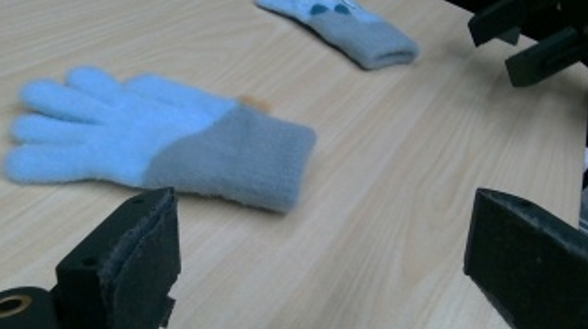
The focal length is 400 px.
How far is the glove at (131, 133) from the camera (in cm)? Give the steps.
True size: about 13.4 cm
Edges: (14, 120), (308, 153)
Apparent size = sqrt((308 - 14)^2 + (153 - 120)^2) = 296 px
Depth = focal length * true size / apparent size = 400 * 13.4 / 296 = 18.1 cm
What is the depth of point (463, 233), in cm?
19.6
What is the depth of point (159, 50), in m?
0.249
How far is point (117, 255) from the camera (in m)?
0.066
